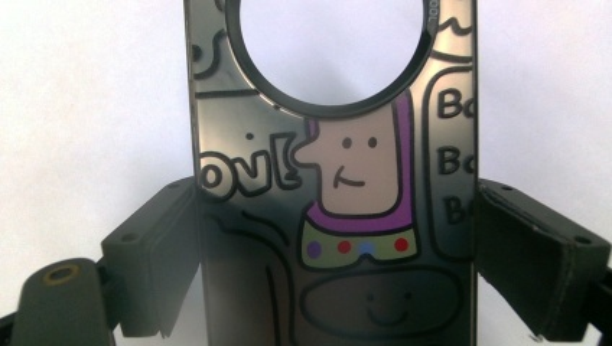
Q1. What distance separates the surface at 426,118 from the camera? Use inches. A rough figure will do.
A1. It's roughly 3 inches from the lens.

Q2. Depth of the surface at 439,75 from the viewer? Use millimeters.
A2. Roughly 70 millimeters.

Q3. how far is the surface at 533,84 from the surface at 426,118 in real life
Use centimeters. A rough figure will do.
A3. Straight line: 13 centimeters.

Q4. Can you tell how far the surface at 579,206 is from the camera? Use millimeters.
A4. I'd say 140 millimeters.

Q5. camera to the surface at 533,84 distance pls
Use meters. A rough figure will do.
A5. 0.16 meters.

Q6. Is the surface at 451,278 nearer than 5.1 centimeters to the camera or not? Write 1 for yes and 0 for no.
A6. 0

